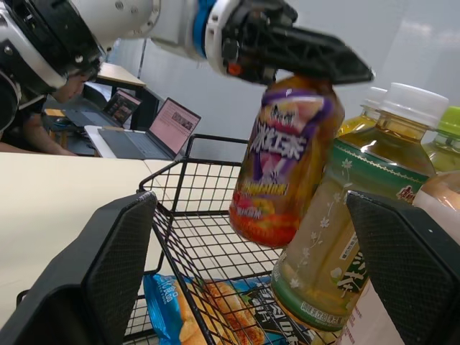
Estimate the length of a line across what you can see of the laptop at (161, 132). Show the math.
Physical size ≈ 35.3 cm
Edges: (114, 154), (198, 116)
Size in the image = √((198 - 114)² + (154 - 116)²) = 92 px
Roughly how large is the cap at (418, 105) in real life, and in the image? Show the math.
Physical size ≈ 2.8 cm
Edges: (387, 94), (442, 114)
Size in the image = √((442 - 387)² + (114 - 94)²) = 59 px
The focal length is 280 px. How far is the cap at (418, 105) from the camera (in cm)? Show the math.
Distance from the camera = focal length · physical size / size in the image = 280 · 2.8 / 59 = 13.3 cm
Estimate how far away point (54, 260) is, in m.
0.061
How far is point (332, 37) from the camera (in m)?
0.169
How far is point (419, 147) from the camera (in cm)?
14.9
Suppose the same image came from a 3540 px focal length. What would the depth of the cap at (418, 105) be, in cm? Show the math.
Distance from the camera = focal length · physical size / size in the image = 3540 · 2.8 / 59 = 168.0 cm
